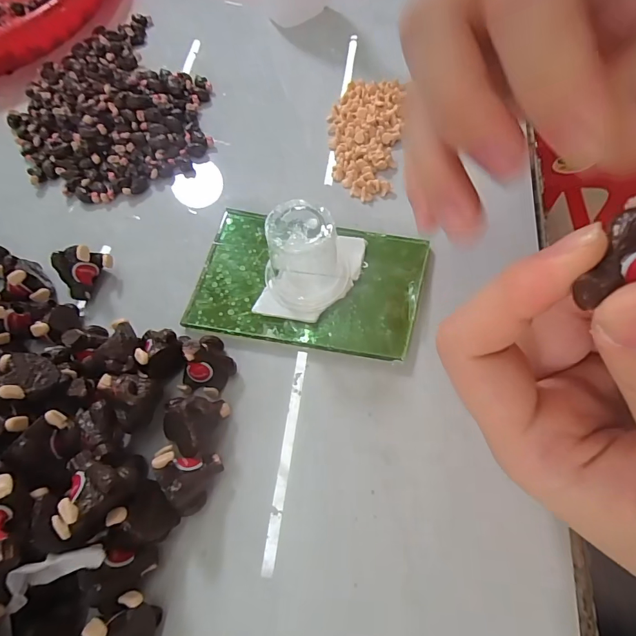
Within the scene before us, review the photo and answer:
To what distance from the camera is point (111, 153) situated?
0.24m

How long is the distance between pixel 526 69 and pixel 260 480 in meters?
0.15

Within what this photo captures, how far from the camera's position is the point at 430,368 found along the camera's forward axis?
177 millimetres

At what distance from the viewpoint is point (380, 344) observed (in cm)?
18.0

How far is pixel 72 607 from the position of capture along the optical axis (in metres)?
0.14

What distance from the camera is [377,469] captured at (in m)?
0.16

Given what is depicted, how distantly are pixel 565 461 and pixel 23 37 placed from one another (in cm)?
38.4

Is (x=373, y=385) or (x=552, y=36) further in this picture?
(x=373, y=385)

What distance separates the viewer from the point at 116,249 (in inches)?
8.48

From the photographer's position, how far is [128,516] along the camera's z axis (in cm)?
13.7

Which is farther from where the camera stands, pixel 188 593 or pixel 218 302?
pixel 218 302

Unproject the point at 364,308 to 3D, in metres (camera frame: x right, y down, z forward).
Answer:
(0.021, -0.004, 0.186)

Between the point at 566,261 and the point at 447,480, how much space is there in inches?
3.99

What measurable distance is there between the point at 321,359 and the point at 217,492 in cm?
6.7

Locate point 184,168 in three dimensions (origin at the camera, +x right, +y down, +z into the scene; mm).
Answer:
(-76, -85, 236)

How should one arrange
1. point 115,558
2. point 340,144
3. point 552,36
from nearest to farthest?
1. point 552,36
2. point 115,558
3. point 340,144

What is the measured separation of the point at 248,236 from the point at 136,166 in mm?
84

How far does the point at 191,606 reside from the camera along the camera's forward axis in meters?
0.14

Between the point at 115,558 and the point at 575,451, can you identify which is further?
the point at 115,558

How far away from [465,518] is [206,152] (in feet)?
0.74

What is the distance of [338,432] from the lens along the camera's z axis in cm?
16.8

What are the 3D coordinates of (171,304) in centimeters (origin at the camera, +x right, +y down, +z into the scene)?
(-7.0, -0.6, 20.1)

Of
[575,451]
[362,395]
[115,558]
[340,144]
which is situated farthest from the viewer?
[340,144]
